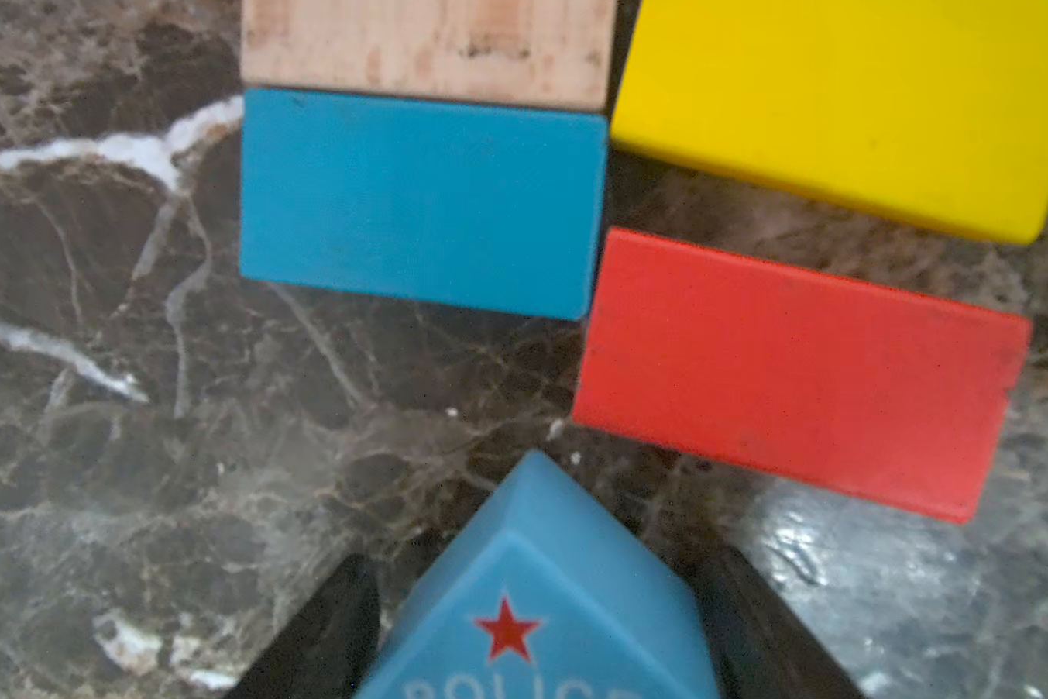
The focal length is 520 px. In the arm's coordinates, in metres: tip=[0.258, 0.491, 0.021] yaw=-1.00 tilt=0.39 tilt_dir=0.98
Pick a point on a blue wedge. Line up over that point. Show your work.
Blue wedge: pixel (541, 624)
Spot straight below the gripper: (544, 578)
Gap right in the image ~ 0.003 m
Gap up in the image ~ 0.009 m (as if seen from straight overhead; perspective puts the point's pixel below the landing spot)
Image right, in the arm's axes = (cos(yaw), sin(yaw)) = (cos(-1.00), sin(-1.00)) = (0.540, -0.841)
Image up, in the arm's axes = (-sin(yaw), cos(yaw)) = (0.841, 0.540)
Move = gap right * image right + gap up * image up = 0.003 * (0.540, -0.841) + 0.009 * (0.841, 0.540) = (0.009, 0.002) m
Target = tip + move = (0.258, 0.491) + (0.009, 0.002) = (0.267, 0.493) m
Length of the move = sqrt(0.009**2 + 0.002**2) = 0.009 m
Already lined up (within 0.02 m)? 0.009 < 0.02, so yes
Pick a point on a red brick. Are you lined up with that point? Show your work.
Red brick: pixel (796, 376)
Spot straight below the gripper: (544, 578)
Gap right in the image ~ 0.039 m
Gap up in the image ~ 0.040 m
Image right, in the arm's axes = (cos(yaw), sin(yaw)) = (cos(-1.00), sin(-1.00)) = (0.540, -0.841)
Image up, in the arm's axes = (-sin(yaw), cos(yaw)) = (0.841, 0.540)
Move = gap right * image right + gap up * image up = 0.039 * (0.540, -0.841) + 0.040 * (0.841, 0.540) = (0.055, -0.011) m
Target = tip + move = (0.258, 0.491) + (0.055, -0.011) = (0.313, 0.480) m
Length of the move = sqrt(0.055**2 + (-0.011)**2) = 0.056 m
Lined up (within 0.02 m)? 0.056 >= 0.02, so no
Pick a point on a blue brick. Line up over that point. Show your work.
Blue brick: pixel (424, 197)
Spot straight below the gripper: (544, 578)
Gap right in the image ~ -0.018 m
Gap up in the image ~ 0.064 m
Image right, in the arm's axes = (cos(yaw), sin(yaw)) = (cos(-1.00), sin(-1.00)) = (0.540, -0.841)
Image up, in the arm's axes = (-sin(yaw), cos(yaw)) = (0.841, 0.540)
Move = gap right * image right + gap up * image up = -0.018 * (0.540, -0.841) + 0.064 * (0.841, 0.540) = (0.044, 0.050) m
Target = tip + move = (0.258, 0.491) + (0.044, 0.050) = (0.302, 0.541) m
Length of the move = sqrt(0.044**2 + 0.050**2) = 0.067 m
Already lined up (within 0.02 m)? 0.067 >= 0.02, so no
